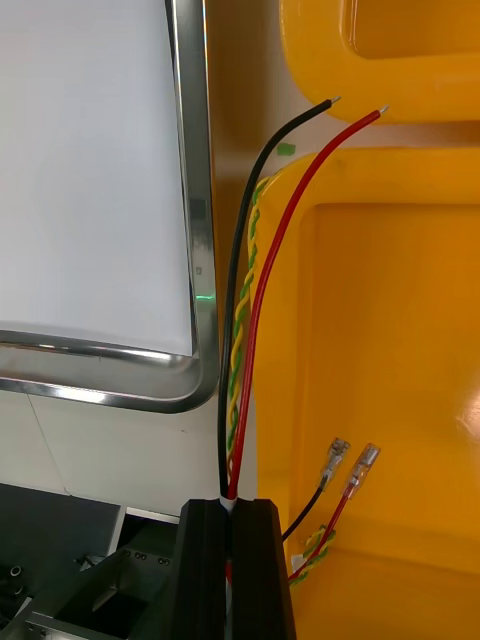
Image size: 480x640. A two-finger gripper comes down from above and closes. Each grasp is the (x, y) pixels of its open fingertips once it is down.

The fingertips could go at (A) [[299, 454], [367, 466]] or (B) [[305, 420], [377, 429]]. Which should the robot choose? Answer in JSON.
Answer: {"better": "A", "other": "misses"}

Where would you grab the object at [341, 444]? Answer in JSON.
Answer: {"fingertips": [[306, 454], [358, 467]]}

